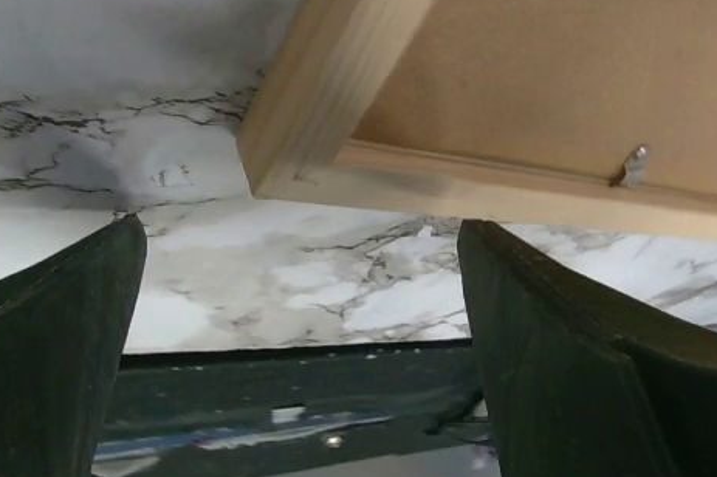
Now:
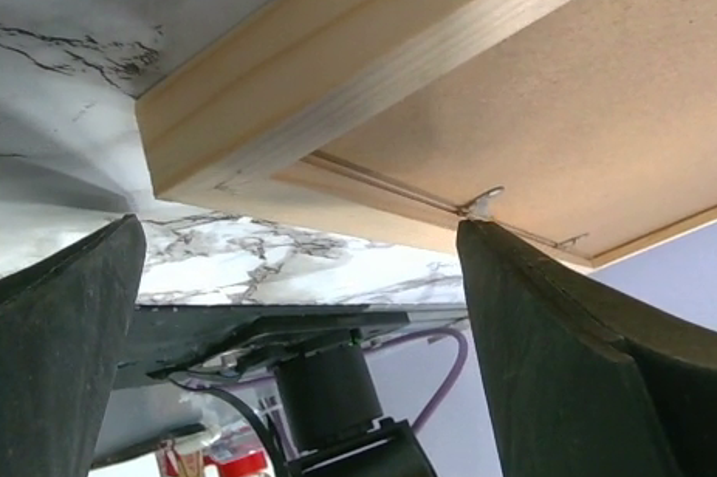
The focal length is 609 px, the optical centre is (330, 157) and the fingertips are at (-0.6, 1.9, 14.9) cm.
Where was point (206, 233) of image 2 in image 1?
[396, 253]
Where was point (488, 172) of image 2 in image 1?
[608, 131]
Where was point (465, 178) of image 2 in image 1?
[584, 142]
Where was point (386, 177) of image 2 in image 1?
[490, 156]
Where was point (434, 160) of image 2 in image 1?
[526, 129]
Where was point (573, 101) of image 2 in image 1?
[638, 24]
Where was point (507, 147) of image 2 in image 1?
[604, 97]
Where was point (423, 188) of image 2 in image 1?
[541, 161]
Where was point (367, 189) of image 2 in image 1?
[474, 170]
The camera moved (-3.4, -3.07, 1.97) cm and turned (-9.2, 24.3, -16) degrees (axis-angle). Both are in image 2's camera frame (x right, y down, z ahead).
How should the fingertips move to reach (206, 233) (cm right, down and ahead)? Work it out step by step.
Same point in image 1: (396, 253)
Lens distortion: small
Corrected for the turn = (396, 253) rotated by (9.2, -24.3, 16) degrees = (118, 134)
Parallax in y = 134 − 233 = -99 px
Pixels from centre = 134 − 157 = -23 px
Depth = (focal length × move down − pixels from centre × move ahead) ÷ parallax = (609 × (-3.07) − (-23) × 1.97) ÷ (-99) = (-1869.63 − (-45.31)) ÷ (-99) = -1824.32 ÷ (-99) = 18.4 cm
Right of the camera = (x − centre x) × depth ÷ focal length = (206 − 330) × 18.4 ÷ 609 = -3.7 cm
Down from the camera = (y − centre y) × depth ÷ focal length = (233 − 157) × 18.4 ÷ 609 = 2.3 cm
Offset = (right, down, depth) − fingertips = (-3.7, 2.3, 18.4) − (-0.6, 1.9, 14.9) = (-3.1, 0.4, 3.5) cm
If I closed now, would that point be between the fingertips? no
